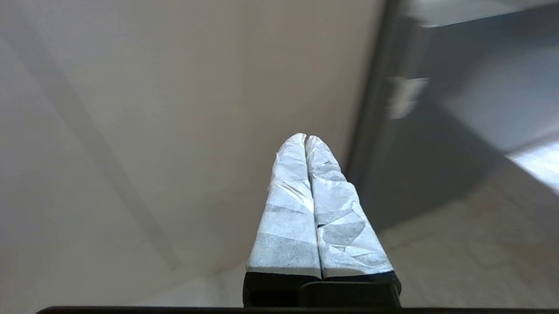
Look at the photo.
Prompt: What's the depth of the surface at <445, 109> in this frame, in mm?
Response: approximately 609 millimetres

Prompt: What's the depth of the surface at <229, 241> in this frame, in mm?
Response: approximately 941 millimetres

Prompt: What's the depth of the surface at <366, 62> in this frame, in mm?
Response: approximately 575 millimetres

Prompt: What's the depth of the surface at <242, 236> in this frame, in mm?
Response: approximately 945 millimetres

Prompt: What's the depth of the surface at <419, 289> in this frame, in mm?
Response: approximately 994 millimetres

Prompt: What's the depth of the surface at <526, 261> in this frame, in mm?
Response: approximately 1055 millimetres

